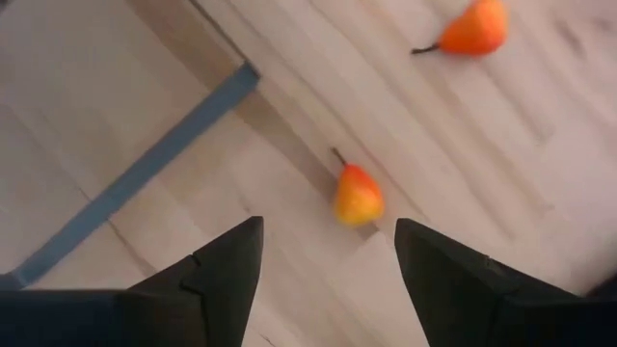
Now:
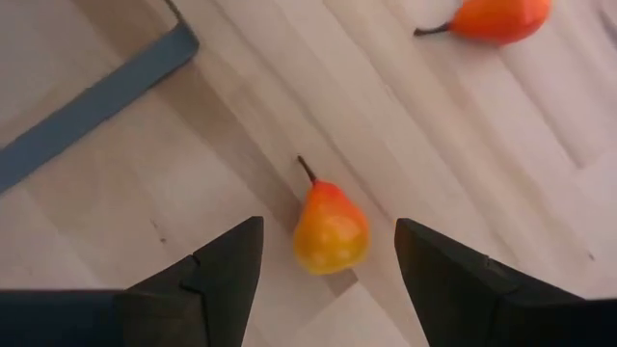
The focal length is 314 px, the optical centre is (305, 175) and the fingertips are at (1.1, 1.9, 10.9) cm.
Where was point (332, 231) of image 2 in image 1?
[358, 197]
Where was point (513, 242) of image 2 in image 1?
[491, 201]
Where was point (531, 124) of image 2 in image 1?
[504, 114]
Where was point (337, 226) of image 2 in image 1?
[362, 194]
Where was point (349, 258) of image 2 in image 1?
[371, 216]
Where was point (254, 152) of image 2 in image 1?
[301, 147]
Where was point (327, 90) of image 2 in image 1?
[350, 100]
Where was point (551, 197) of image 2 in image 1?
[520, 166]
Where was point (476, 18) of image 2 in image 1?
[456, 38]
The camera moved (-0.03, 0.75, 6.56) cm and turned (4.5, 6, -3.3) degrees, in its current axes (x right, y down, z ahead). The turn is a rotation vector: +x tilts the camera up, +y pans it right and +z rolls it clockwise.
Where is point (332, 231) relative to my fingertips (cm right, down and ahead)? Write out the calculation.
Match in image 1: (358, 197)
Lens distortion: small
With the camera's turn undone = (358, 197) rotated by (-4.5, -6, 3.3) degrees = (323, 224)
Parallax in x = 323 - 332 = -9 px, too small to triangulate
Depth by eye: about 11.9 cm
Right of the camera = (x - centre x) * depth / focal length = (332 - 305) * 11.9 / 314 = 1.0 cm
Down from the camera = (y - centre y) * depth / focal length = (231 - 175) * 11.9 / 314 = 2.1 cm
From the fingertips = (right, down, depth) - fingertips = (1.0, 2.1, 11.9) - (1.1, 1.9, 10.9) = (-0.1, 0.2, 1.0) cm
Between the fingers? maybe
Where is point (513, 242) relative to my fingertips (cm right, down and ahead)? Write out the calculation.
Match in image 1: (491, 201)
Lens distortion: small
With the camera's turn undone = (491, 201) rotated by (-4.5, -6, 3.3) degrees = (448, 233)
Parallax in x = 448 - 513 = -65 px
Pixels from centre = 448 - 305 = 143 px
Depth = (focal length * move right - pixels from centre * move ahead) / parallax = (314 * (-0.03) - 143 * 6.56) / (-65) = (-9.42 - 938.08) / (-65) = -947.5 / (-65) = 14.6 cm
Right of the camera = (x - centre x) * depth / focal length = (513 - 305) * 14.6 / 314 = 9.7 cm
Down from the camera = (y - centre y) * depth / focal length = (242 - 175) * 14.6 / 314 = 3.1 cm
From the fingertips = (right, down, depth) - fingertips = (9.7, 3.1, 14.6) - (1.1, 1.9, 10.9) = (8.6, 1.2, 3.7) cm
Between the fingers? no
